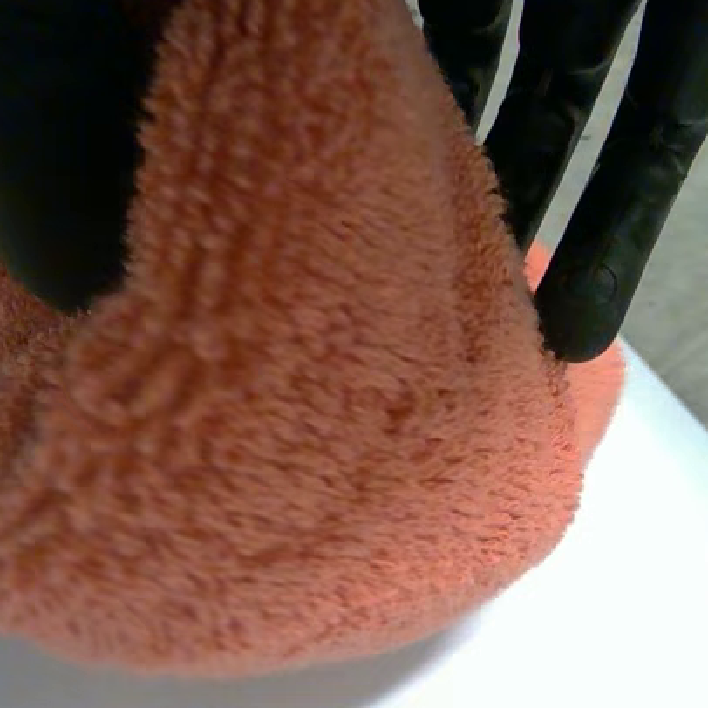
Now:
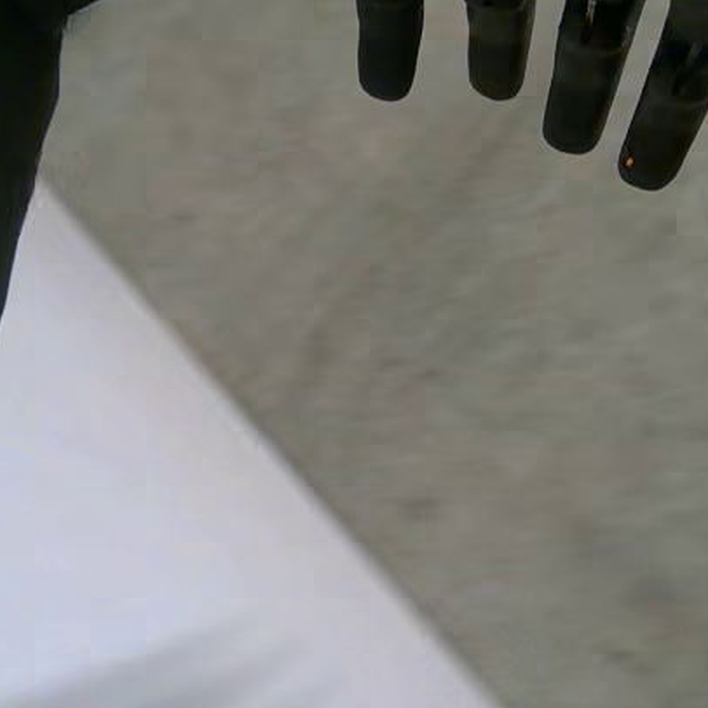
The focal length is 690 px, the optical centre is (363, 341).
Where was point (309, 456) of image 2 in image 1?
out of view
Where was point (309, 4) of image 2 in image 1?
out of view
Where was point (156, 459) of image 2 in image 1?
[664, 473]
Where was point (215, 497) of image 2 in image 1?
out of view
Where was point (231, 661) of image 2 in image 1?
out of view
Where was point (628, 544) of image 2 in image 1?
out of view
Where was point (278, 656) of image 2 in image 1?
out of view
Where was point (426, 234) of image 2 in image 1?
out of view
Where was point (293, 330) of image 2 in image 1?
out of view
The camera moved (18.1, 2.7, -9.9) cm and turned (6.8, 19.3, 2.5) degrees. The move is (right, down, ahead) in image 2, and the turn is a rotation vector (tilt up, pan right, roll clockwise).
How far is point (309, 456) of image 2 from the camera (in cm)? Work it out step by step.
In image 1: out of view, so can't triangulate
Depth by eye: about 67.9 cm
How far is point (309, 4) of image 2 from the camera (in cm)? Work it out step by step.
In image 1: out of view, so can't triangulate
Depth by eye: about 78.2 cm
